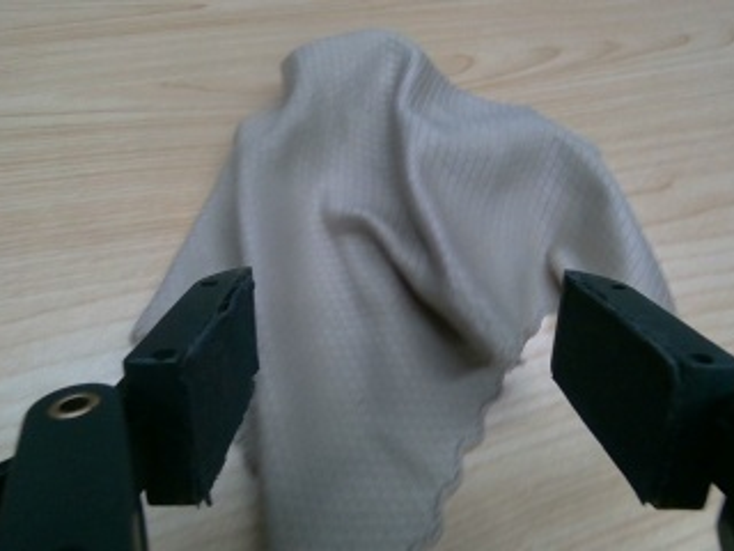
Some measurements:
Q1. Which is farther out, the surface at (x=574, y=389) or the surface at (x=246, y=83)? Use a full sentence.
A1. Between the surface at (x=574, y=389) and the surface at (x=246, y=83), the more distant from the lens is the surface at (x=246, y=83).

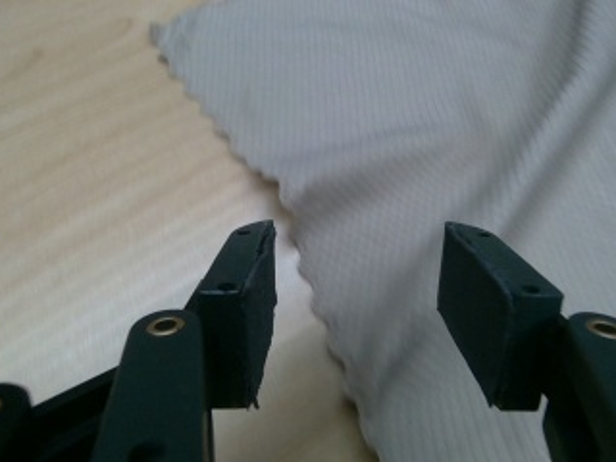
Q2. Which is farther out, the surface at (x=27, y=22) or the surface at (x=378, y=353)? Use a full sentence.
A2. Between the surface at (x=27, y=22) and the surface at (x=378, y=353), the more distant from the lens is the surface at (x=27, y=22).

